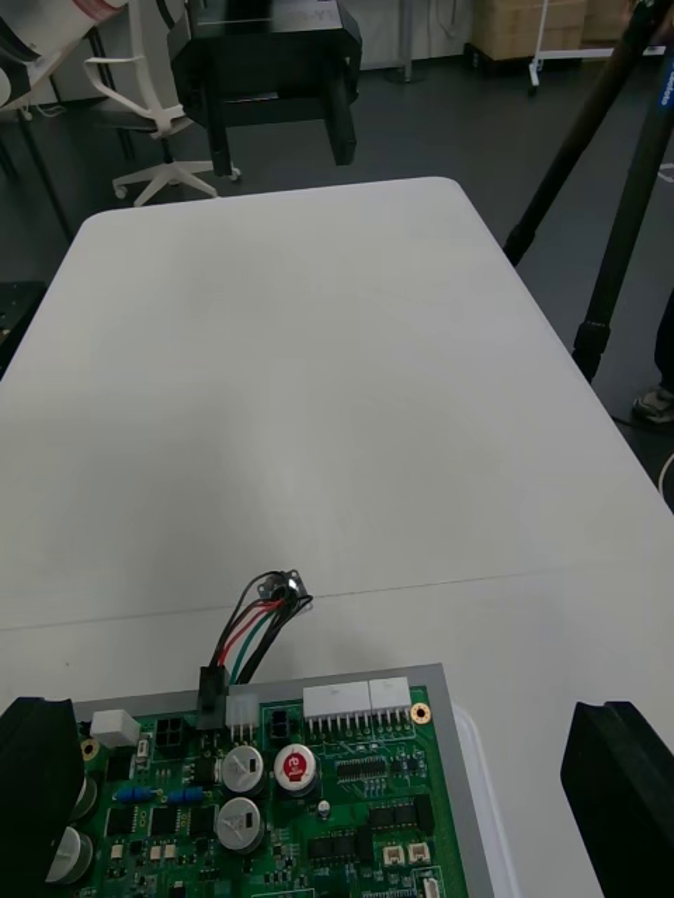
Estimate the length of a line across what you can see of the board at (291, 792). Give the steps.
Actual span ≈ 15.7 cm
Opposite edges: (98, 792), (447, 792)
Span in pixels = 447 - 98 = 349 px
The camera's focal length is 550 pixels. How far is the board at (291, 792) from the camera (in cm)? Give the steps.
Distance = focal length * actual span / span in pixels = 550 * 15.7 / 349 = 24.7 cm
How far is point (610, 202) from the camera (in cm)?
272.7
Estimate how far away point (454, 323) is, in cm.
73.5
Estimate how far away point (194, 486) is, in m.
0.555
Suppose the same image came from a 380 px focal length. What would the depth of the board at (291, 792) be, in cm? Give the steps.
Distance = focal length * actual span / span in pixels = 380 * 15.7 / 349 = 17.1 cm
